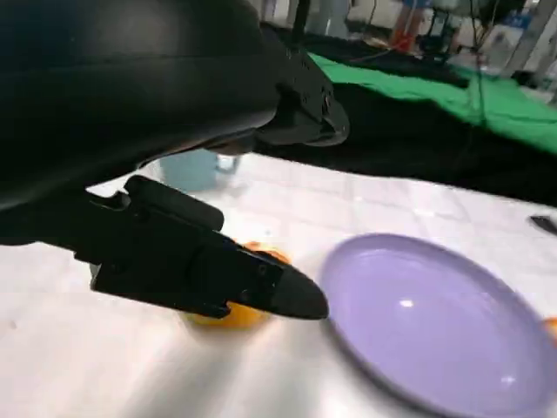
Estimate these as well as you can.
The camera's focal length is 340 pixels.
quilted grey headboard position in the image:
not in frame
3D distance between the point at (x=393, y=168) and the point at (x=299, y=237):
494 millimetres
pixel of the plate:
(x=435, y=323)
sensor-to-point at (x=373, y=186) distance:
540 millimetres
